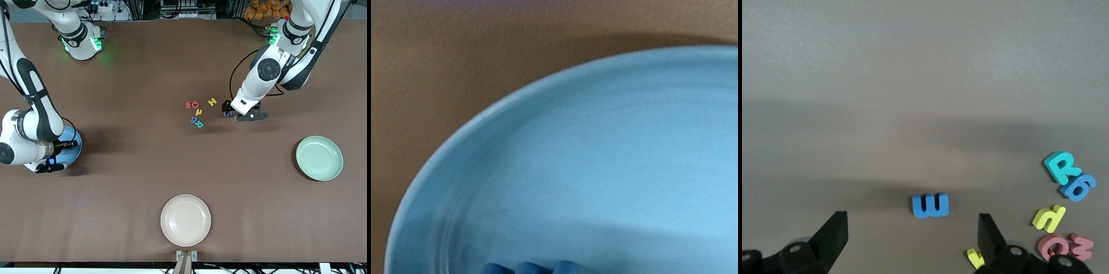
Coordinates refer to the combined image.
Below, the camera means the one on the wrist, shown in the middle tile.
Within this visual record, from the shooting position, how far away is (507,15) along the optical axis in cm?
12.5

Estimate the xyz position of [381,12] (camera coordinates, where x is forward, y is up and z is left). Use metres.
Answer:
(0.129, 0.037, 0.052)

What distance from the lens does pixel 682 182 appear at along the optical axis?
5.31 inches

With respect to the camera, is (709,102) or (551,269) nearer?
(709,102)

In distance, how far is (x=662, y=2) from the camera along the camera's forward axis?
11.8 centimetres

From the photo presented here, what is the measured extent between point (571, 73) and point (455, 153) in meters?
0.041

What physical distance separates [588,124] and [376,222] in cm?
9.4

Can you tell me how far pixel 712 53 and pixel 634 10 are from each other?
0.102 feet

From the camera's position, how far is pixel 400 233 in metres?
0.132

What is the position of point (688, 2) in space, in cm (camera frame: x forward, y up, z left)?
(11.8, 3.6, -3.6)

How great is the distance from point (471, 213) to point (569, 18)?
0.073 m

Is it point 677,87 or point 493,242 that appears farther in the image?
point 493,242

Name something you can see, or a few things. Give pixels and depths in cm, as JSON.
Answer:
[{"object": "blue plate", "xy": [719, 184], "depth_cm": 13.3}]

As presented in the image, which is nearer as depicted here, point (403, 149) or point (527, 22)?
point (527, 22)

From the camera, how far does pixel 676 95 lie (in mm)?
121

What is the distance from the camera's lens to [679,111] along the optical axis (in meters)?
0.124

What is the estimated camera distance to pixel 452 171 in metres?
0.127

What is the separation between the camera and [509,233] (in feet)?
0.496
